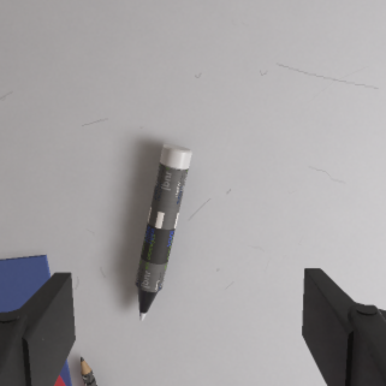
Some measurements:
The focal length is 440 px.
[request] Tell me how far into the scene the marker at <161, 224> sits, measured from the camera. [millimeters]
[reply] ~268 millimeters.
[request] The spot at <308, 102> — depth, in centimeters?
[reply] ~26.7 centimeters.
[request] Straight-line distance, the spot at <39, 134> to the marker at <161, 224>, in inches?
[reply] ~3.7 inches.
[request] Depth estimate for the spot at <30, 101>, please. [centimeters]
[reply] ~26.8 centimeters.
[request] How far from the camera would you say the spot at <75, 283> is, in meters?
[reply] ~0.297 meters.
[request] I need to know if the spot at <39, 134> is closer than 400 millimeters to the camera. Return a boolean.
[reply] True
